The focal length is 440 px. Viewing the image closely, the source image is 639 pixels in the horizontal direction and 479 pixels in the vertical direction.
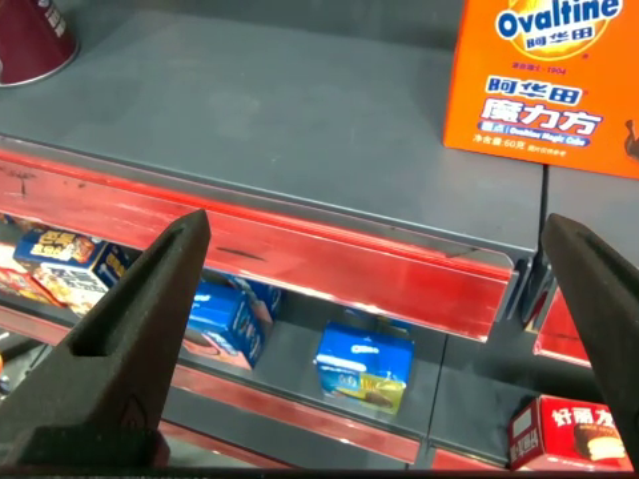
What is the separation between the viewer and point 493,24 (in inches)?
6.56

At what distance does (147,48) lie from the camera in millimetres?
296

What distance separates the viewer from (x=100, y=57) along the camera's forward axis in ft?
0.969

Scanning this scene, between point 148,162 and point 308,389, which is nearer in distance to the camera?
point 148,162

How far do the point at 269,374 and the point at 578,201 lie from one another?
1.577 ft

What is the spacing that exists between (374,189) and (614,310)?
137mm

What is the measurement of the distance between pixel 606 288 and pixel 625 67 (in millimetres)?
121

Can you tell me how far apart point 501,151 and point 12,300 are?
74.7 cm

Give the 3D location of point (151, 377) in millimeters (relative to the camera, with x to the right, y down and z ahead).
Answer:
(-32, 26, 85)

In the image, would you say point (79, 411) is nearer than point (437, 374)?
Yes

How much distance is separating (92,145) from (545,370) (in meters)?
0.566

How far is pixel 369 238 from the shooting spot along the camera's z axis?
0.199m

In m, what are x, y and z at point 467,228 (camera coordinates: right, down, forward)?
(0.068, -0.005, 0.194)

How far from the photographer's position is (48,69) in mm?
285

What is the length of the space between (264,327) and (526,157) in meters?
0.464

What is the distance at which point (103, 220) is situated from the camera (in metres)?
0.256

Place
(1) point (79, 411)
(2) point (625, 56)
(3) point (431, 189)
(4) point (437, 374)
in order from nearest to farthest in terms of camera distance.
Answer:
(1) point (79, 411) < (2) point (625, 56) < (3) point (431, 189) < (4) point (437, 374)

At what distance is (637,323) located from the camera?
79mm

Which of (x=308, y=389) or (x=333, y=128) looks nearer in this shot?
(x=333, y=128)

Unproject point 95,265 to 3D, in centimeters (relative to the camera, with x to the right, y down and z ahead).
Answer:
(-26.8, 3.1, 53.6)

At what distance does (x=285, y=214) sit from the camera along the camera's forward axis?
0.212 metres

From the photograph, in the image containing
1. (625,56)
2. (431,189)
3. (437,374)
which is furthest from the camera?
(437,374)

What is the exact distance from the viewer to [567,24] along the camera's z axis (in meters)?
0.156
